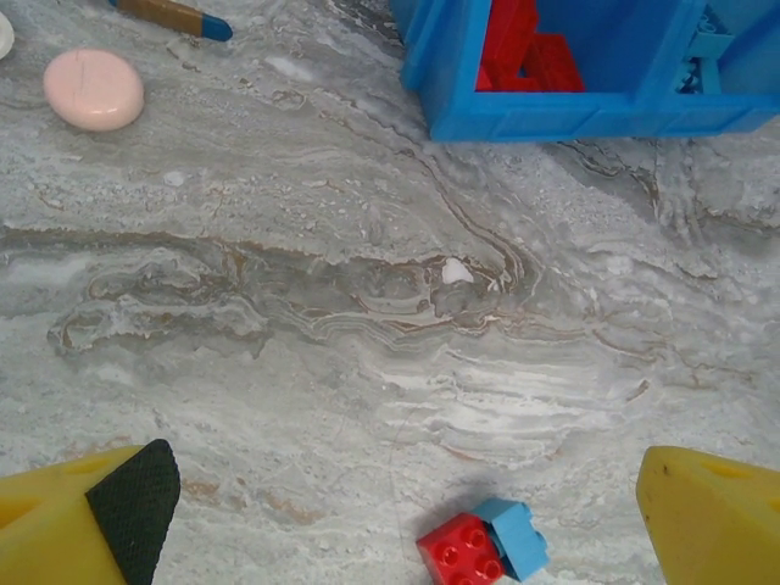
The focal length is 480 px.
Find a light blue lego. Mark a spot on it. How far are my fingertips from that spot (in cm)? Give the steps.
Where the fingertips would meet: at (402, 473), depth ≈ 9.3 cm
Light blue lego: at (521, 547), depth ≈ 23.5 cm
Forward = object depth - fingertip depth = 23.5 - 9.3 = 14.2 cm
Right of the fingertips ≈ 6.1 cm
Down from the fingertips ≈ 9.1 cm
Distance = √(forward² + right² + down²) = √(14.2² + 6.1² + 9.1²) = 17.9 cm
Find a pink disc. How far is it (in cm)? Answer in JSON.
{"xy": [93, 88], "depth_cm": 26.2}
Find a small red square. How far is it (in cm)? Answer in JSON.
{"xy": [458, 553], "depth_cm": 23.4}
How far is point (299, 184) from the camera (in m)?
0.300
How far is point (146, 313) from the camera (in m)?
0.251
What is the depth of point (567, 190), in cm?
36.2
